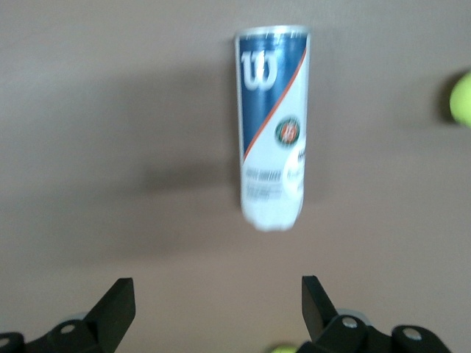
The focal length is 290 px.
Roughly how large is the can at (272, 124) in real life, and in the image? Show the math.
Actual span ~ 21.1 cm
Opposite edges: (272, 26), (272, 230)
Span in pixels = 230 - 26 = 204 px
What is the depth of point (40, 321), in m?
0.488
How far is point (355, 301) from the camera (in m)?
0.455
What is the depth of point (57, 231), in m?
0.415
